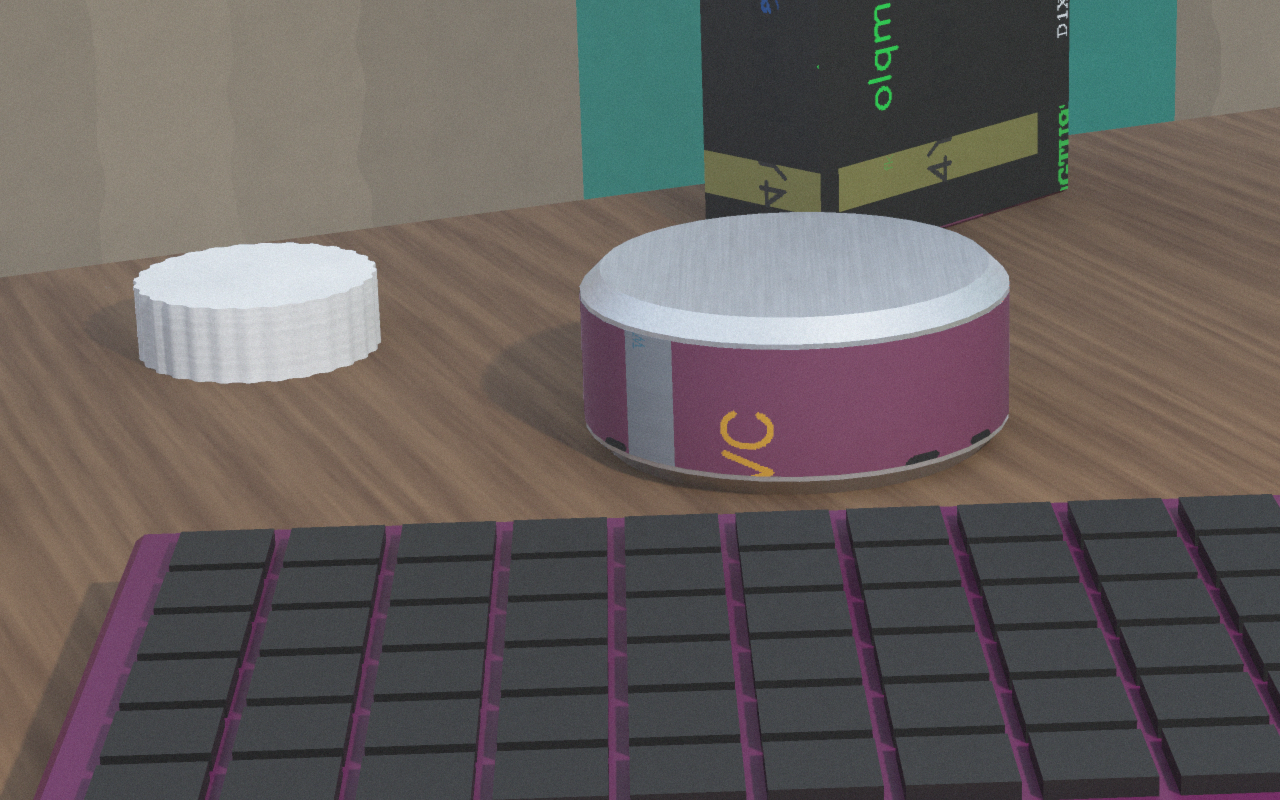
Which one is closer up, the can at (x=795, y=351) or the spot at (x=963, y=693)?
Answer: the spot at (x=963, y=693)
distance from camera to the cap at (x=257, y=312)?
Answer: 66.9 centimetres
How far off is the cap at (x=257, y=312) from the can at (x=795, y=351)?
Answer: 14.1 centimetres
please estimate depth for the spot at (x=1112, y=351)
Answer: 67.5 centimetres
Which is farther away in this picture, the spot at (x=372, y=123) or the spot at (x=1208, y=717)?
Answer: the spot at (x=372, y=123)
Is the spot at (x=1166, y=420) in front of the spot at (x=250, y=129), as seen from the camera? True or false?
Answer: true
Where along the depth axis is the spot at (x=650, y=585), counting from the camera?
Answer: 50.7 centimetres
